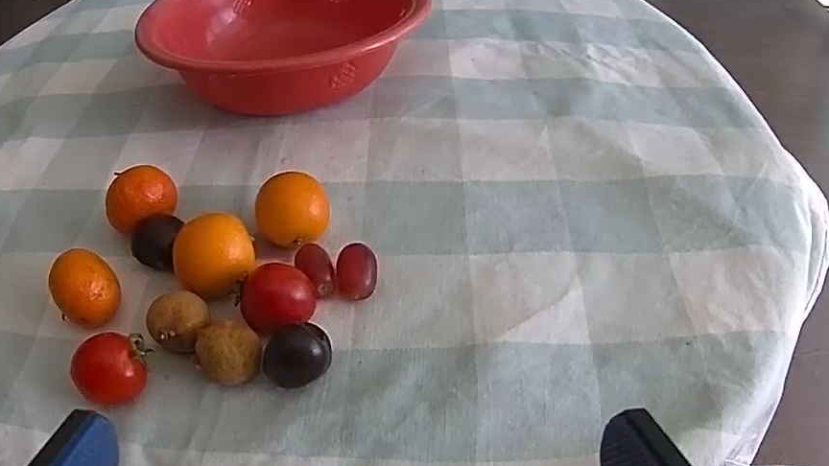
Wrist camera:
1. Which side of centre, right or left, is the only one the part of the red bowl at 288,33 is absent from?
right
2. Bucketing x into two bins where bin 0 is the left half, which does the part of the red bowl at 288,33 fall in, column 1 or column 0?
column 0
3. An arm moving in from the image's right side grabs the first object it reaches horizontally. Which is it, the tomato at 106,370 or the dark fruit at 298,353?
the dark fruit
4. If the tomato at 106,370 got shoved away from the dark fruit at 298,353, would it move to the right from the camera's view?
no
